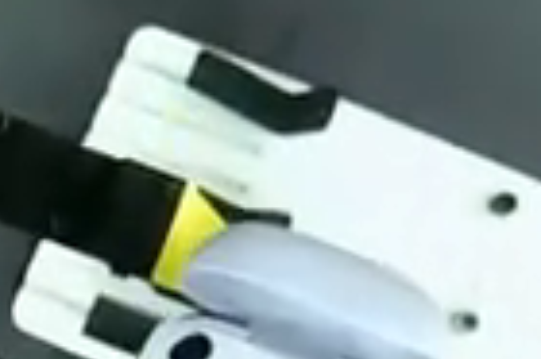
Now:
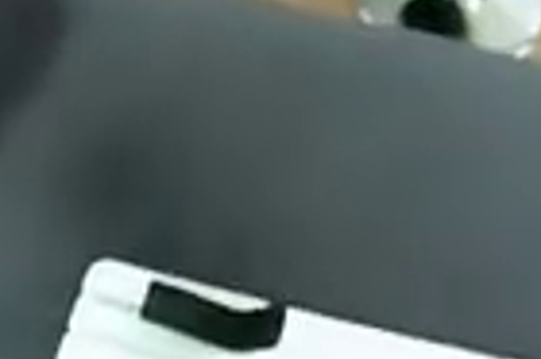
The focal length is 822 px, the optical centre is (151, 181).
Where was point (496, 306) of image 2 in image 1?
[538, 134]
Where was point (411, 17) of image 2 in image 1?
out of view
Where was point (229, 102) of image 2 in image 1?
out of view
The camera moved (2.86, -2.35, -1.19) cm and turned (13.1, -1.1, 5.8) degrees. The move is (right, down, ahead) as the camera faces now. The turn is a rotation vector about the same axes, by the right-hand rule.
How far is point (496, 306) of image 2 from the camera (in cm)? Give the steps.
Match in image 1: (538, 134)
Lens distortion: too large to triangulate
Depth ~ 39.7 cm
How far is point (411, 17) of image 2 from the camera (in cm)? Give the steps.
Match in image 1: out of view, so can't triangulate
Depth ~ 135.0 cm
